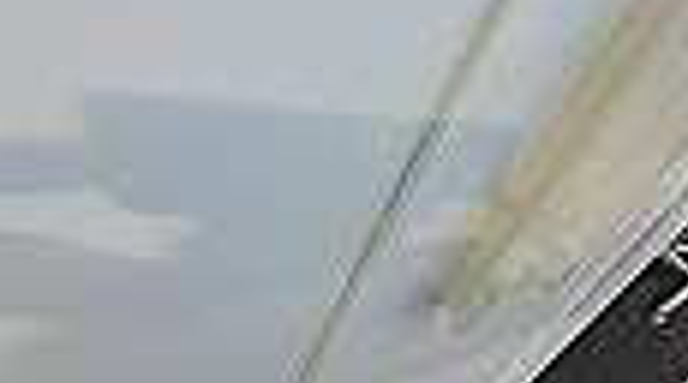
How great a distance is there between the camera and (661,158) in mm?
258

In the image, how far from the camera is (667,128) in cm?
24.4

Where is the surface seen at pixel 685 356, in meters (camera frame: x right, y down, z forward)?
(1.120, 0.540, 1.647)

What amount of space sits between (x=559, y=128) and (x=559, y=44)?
43mm

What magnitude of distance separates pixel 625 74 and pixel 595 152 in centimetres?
3.3

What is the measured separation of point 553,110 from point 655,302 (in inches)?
76.68

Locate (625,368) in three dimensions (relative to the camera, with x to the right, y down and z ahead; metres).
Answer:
(0.849, 0.533, 1.529)

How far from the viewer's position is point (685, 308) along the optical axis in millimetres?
1844

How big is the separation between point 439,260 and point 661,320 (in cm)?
185.7

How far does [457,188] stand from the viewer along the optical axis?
0.238m

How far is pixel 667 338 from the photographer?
169.2cm

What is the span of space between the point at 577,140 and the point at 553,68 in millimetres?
34

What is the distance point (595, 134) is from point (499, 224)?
6.6 cm

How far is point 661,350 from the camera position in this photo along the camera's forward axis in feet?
5.369

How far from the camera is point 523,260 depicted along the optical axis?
0.860 feet

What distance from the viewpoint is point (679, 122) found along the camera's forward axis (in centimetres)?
24.3

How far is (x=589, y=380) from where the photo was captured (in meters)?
1.457

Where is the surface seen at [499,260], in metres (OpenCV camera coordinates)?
(0.076, 0.034, 0.257)
